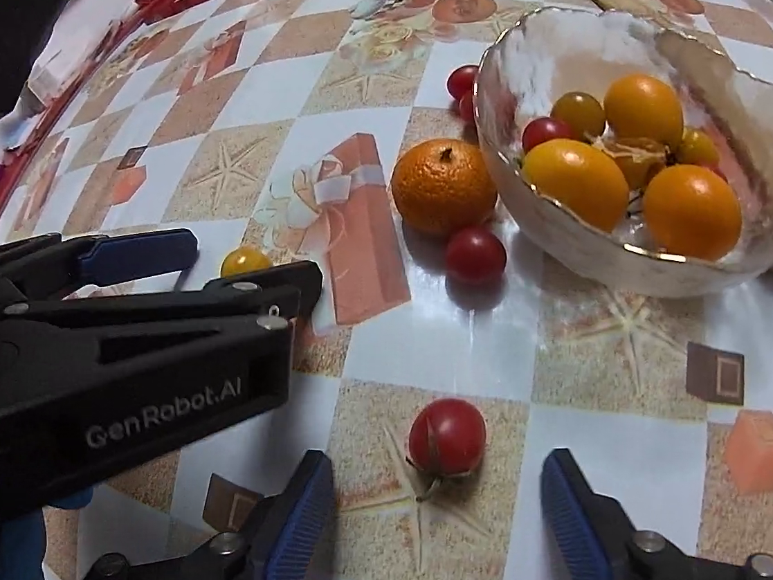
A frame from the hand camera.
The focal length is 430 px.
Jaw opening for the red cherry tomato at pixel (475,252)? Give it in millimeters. 20 millimeters
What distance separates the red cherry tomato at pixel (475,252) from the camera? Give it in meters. 0.133 meters
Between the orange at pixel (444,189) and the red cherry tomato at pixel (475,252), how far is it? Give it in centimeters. 2.3 centimeters
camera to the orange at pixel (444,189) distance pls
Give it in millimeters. 131 millimeters
